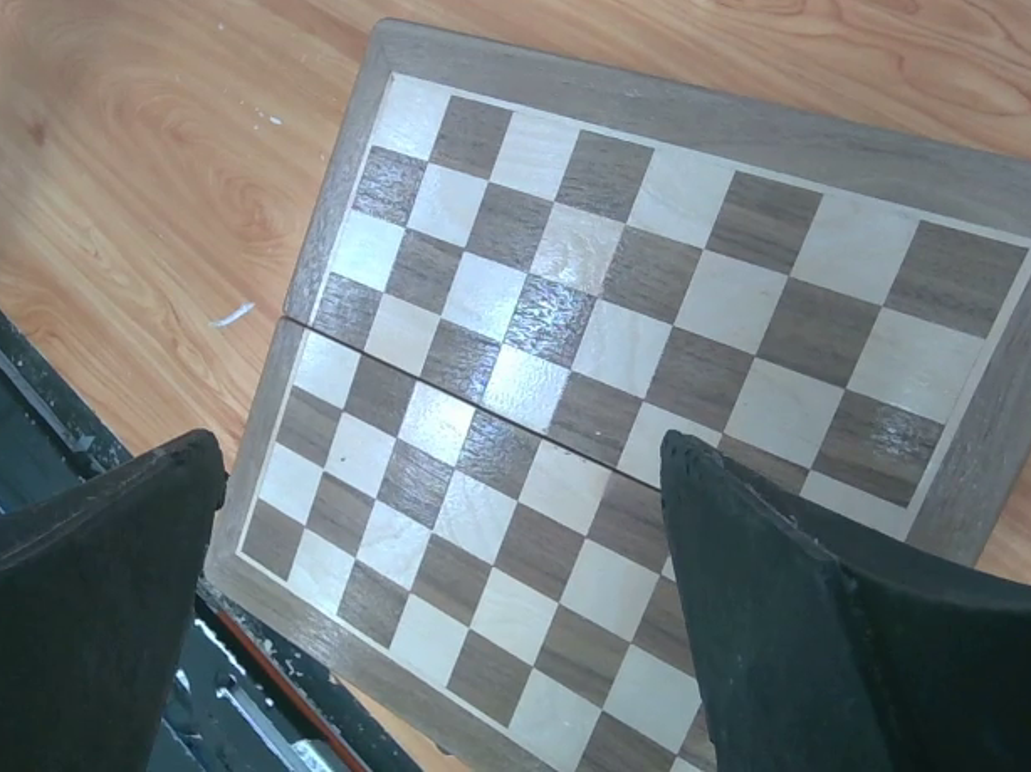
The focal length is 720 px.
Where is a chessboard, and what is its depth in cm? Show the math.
Location: (623, 259)
Edges: (271, 354), (993, 520)
Span in pixels = sqrt((993 - 271)^2 + (520 - 354)^2) = 741 px
True span: about 29.0 cm
Distance = focal length * true span / span in pixels = 720 * 29.0 / 741 = 28.2 cm
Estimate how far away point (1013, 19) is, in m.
0.242
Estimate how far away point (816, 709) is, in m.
0.080
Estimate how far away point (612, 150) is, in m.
0.277
